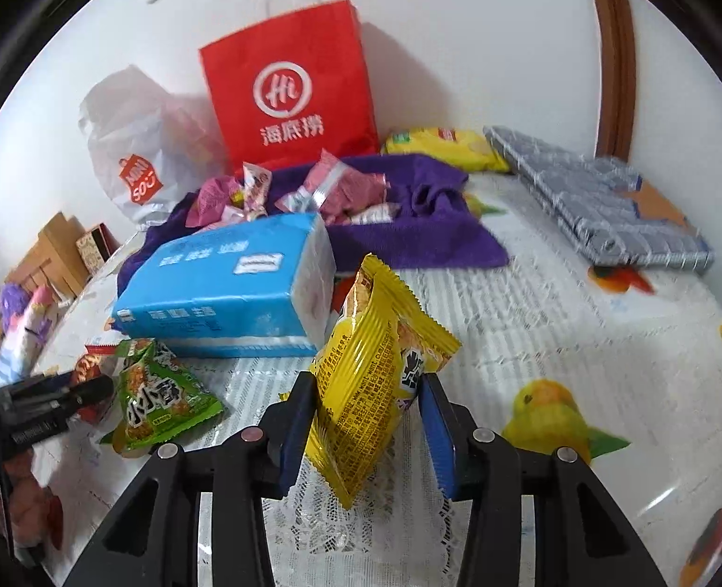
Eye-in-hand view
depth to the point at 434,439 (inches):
3.4
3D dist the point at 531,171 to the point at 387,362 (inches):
11.2
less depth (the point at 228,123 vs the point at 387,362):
point at 387,362
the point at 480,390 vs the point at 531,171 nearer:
point at 480,390
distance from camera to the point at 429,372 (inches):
4.2
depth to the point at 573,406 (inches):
4.5
